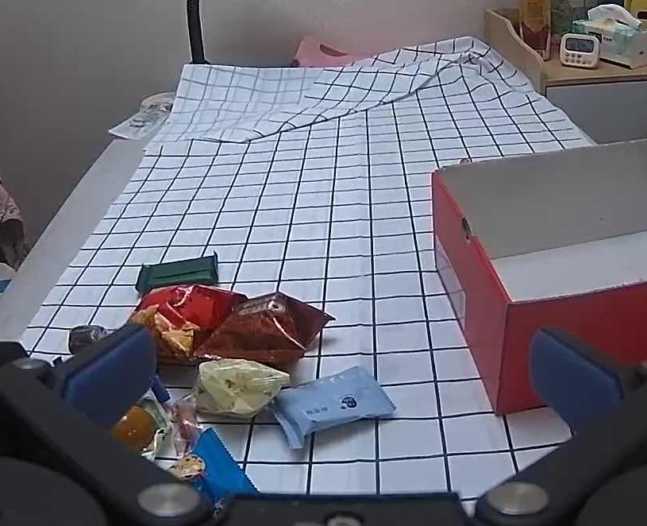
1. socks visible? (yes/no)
No.
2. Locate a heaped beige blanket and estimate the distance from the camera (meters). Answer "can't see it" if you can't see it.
can't see it
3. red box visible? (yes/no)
Yes.
